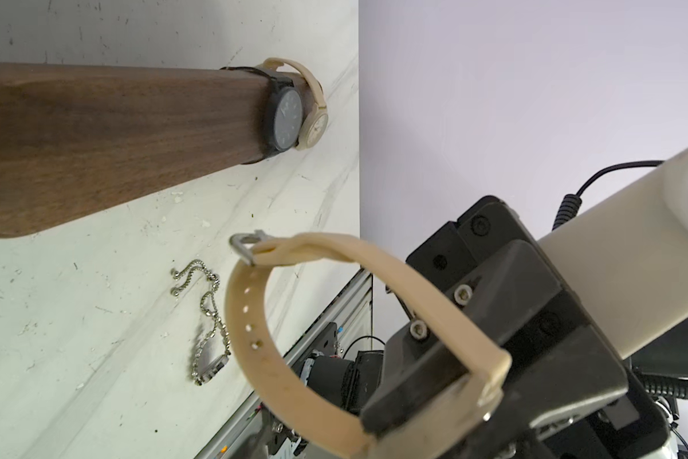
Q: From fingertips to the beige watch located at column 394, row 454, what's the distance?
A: 2.1 cm.
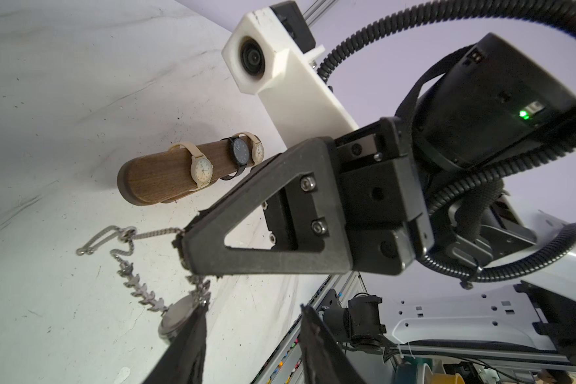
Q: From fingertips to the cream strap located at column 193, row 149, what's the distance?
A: 22.6 cm.
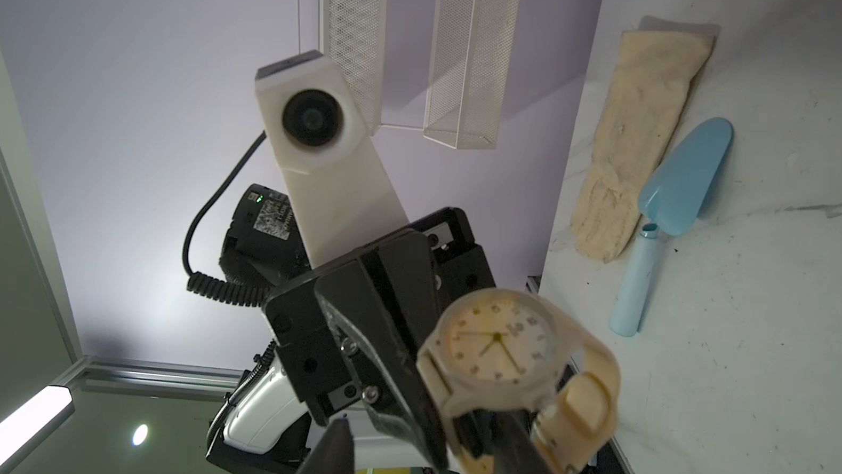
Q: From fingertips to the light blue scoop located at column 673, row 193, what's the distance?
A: 30.0 cm.
